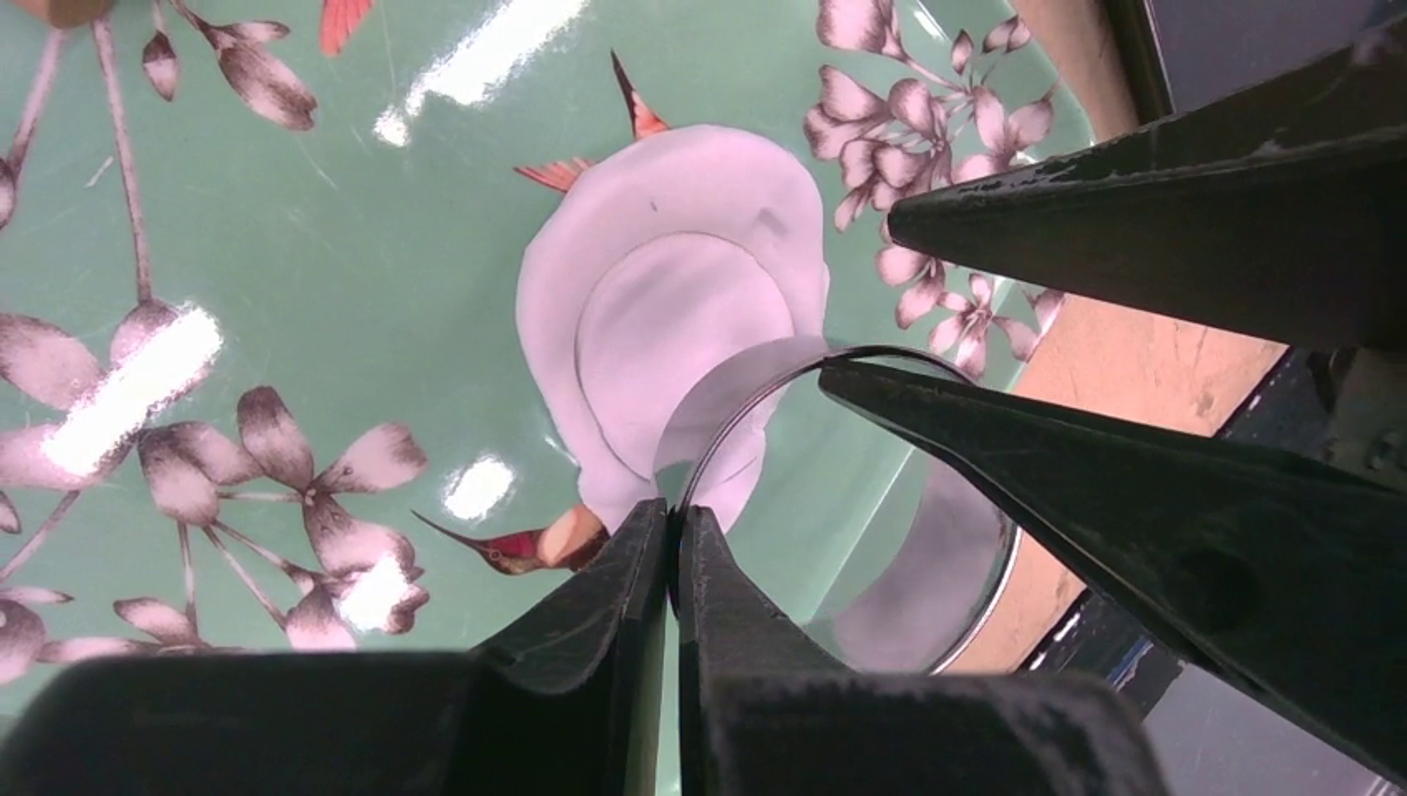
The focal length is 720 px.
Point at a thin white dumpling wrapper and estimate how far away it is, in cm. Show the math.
Pixel: (676, 274)
Endpoints: (548, 403), (797, 159)
Size in pixels = √((797 - 548)² + (403 - 159)²) = 349 px
True size ≈ 10.0 cm
Distance = focal length × true size / size in pixels = 720 × 10.0 / 349 = 20.6 cm
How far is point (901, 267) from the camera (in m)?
0.242
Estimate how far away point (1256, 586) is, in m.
0.065
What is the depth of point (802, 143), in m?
0.213
